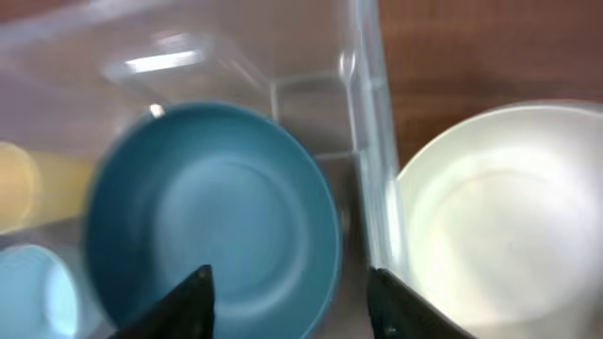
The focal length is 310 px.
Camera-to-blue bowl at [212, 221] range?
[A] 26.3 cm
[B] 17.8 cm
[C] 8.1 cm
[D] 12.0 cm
A
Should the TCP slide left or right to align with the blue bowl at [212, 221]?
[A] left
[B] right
A
